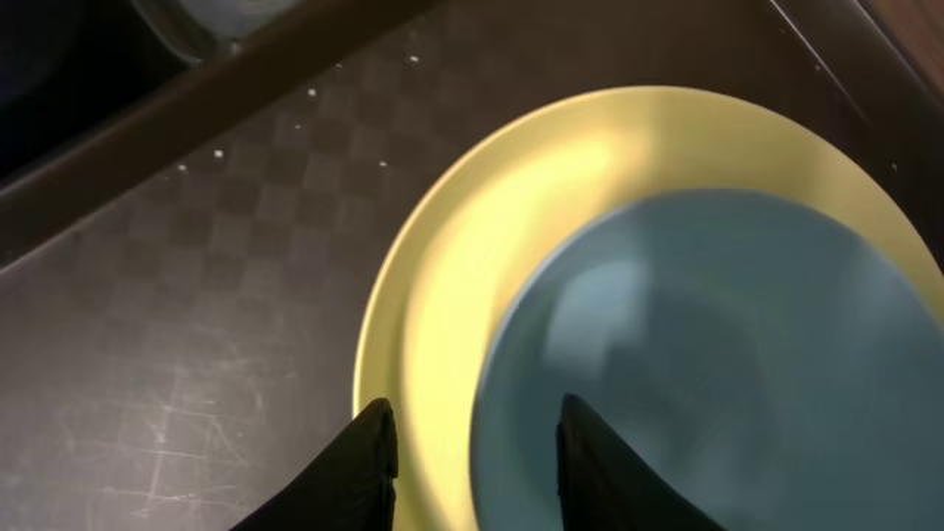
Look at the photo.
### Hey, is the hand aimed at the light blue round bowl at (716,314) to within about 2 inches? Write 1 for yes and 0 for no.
0

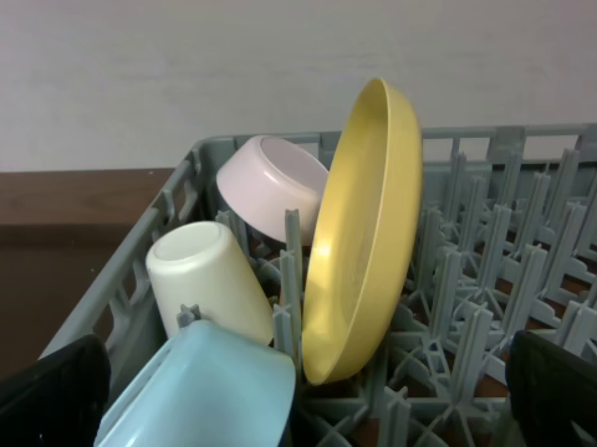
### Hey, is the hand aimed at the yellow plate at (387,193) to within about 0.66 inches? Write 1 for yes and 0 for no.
0

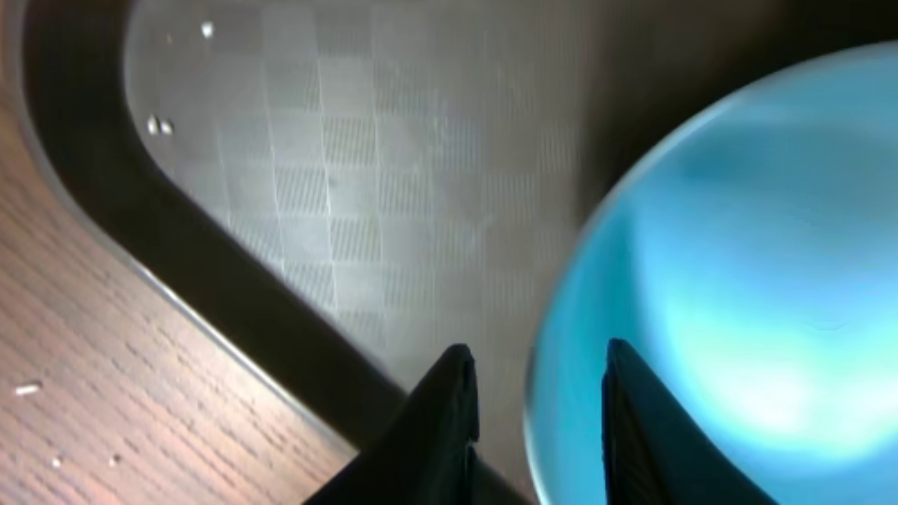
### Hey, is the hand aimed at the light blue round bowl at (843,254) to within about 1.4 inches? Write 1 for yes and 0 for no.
0

